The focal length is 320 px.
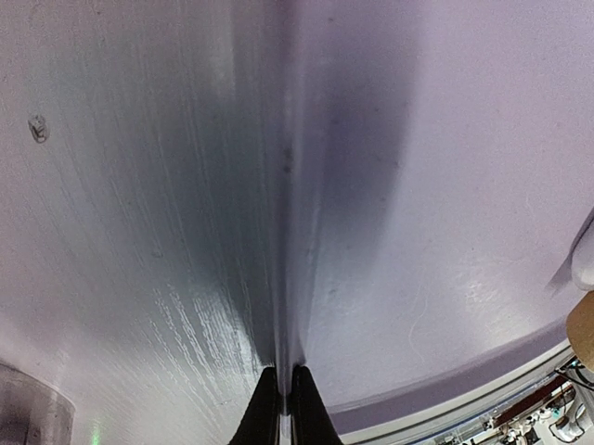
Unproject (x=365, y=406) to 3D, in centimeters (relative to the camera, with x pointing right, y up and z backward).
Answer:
(3.9, -9.8, -14.0)

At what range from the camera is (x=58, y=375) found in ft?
0.27

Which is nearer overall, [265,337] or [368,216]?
[368,216]

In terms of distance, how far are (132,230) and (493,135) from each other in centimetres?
7.1

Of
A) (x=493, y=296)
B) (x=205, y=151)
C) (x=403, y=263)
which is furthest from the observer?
(x=493, y=296)

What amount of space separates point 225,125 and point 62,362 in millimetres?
96

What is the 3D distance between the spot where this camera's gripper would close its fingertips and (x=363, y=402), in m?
0.07

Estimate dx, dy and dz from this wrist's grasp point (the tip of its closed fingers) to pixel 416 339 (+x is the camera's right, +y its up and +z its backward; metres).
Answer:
(0.046, 0.007, -0.009)

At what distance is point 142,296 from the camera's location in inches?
2.43

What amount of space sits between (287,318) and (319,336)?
15mm

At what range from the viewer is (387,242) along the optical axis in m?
0.07

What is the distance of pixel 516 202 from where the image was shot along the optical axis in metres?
0.07

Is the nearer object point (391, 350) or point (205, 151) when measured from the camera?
point (205, 151)

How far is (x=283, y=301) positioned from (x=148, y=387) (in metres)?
0.07

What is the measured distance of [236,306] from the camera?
2.73 inches

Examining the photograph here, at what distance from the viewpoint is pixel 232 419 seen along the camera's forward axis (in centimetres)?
12.9

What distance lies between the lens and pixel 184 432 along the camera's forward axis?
0.454ft

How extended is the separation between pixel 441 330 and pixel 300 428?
0.226 feet

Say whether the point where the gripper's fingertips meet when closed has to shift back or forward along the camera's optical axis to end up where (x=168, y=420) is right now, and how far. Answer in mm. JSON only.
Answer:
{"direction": "forward", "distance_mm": 28}

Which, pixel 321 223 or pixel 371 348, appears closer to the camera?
pixel 321 223

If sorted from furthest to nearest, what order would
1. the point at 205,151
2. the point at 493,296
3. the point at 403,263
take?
the point at 493,296 → the point at 403,263 → the point at 205,151

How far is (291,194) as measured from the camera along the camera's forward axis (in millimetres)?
53

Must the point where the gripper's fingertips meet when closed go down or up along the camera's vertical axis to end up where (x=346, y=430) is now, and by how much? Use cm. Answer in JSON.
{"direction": "down", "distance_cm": 5.9}

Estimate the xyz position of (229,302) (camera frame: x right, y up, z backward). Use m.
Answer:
(-0.013, -0.019, -0.068)

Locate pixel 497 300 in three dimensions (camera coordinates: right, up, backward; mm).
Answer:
(80, -32, -100)

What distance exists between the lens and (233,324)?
7.4 cm

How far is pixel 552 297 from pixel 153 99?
18.6cm
